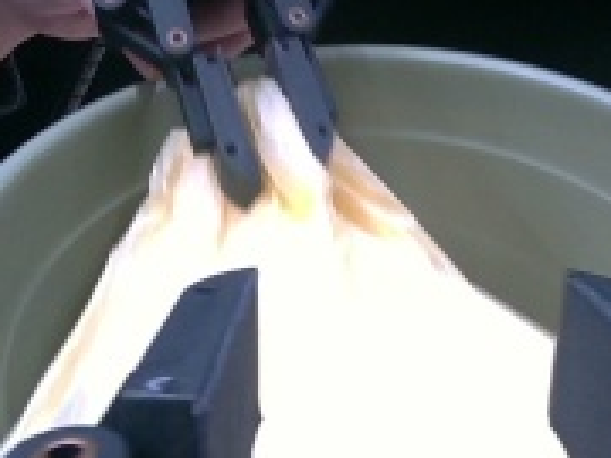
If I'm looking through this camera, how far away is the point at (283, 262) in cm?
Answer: 19.9
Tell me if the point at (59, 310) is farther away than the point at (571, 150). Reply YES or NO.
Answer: NO
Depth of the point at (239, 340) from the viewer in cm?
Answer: 8.9
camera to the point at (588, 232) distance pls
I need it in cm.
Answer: 26.7
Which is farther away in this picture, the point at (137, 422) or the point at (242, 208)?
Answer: point at (242, 208)
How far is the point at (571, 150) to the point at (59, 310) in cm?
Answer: 18.5
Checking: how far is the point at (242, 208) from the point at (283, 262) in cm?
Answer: 2.5
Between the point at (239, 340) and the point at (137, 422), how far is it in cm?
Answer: 2.0
